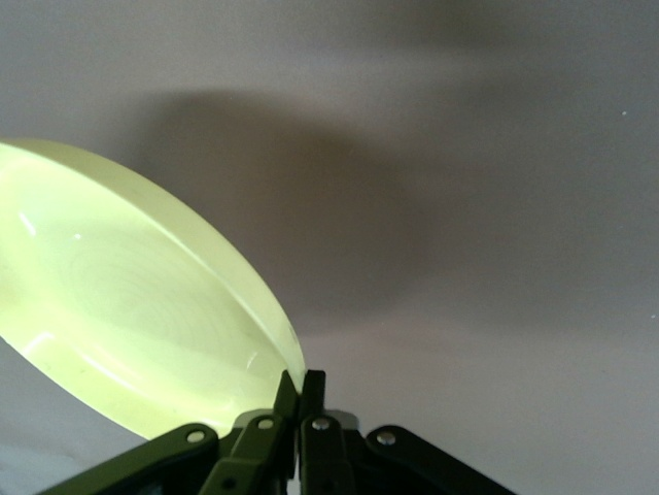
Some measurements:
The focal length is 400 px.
Question: I need to know: is pixel column 50, row 448 over 0.4 m from the camera?
Answer: yes

Question: Estimate the camera's range to pixel column 258, row 143.
Answer: 0.226 m

Question: Quick one: depth of pixel column 381, row 134?
Answer: 0.209 m

Question: Estimate the distance from the camera to pixel column 374, row 105.
Answer: 0.201 m

Question: Which would the camera see as farther away: pixel column 342, row 196 or pixel column 197, row 298?
Answer: pixel column 342, row 196

